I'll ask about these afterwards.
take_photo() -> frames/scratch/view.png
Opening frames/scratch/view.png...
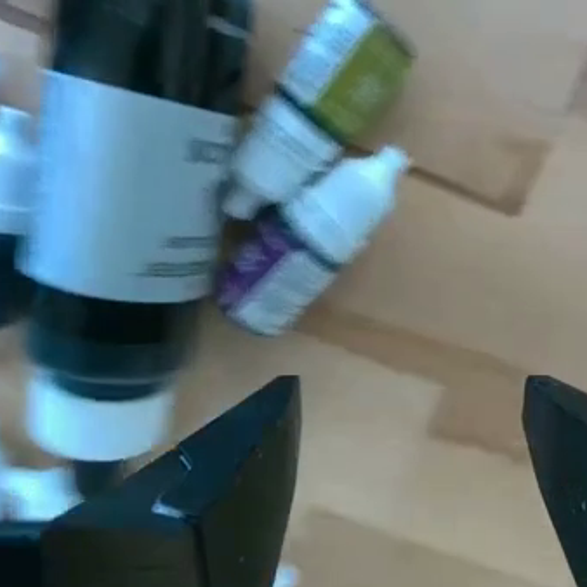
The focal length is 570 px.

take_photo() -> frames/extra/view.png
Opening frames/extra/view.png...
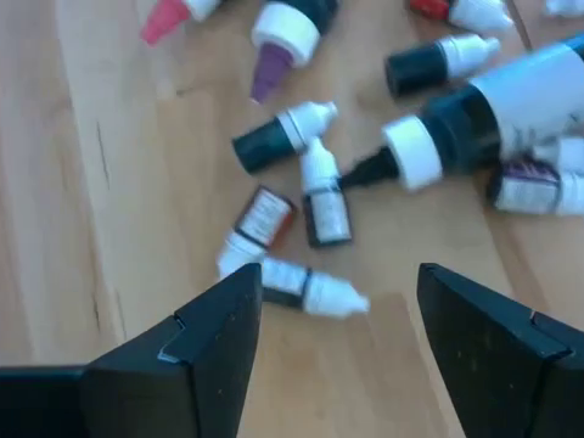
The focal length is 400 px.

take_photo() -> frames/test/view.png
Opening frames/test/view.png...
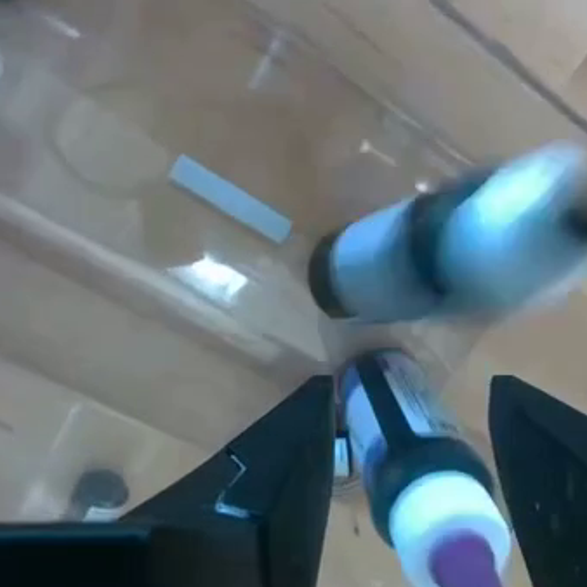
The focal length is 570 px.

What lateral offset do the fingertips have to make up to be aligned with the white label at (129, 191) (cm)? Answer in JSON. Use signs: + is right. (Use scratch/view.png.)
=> {"right_cm": -5.3}
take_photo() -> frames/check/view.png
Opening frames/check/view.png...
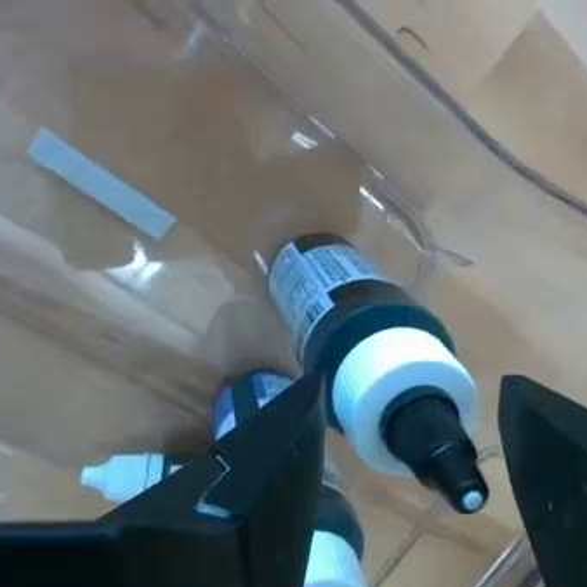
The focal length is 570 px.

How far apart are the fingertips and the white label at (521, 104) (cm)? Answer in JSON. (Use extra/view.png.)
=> {"result_cm": 9.6}
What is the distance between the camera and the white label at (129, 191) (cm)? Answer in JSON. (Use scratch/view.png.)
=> {"result_cm": 9.9}
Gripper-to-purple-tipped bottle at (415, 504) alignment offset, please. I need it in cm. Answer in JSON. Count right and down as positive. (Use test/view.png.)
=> {"right_cm": 0.0, "down_cm": 3.3}
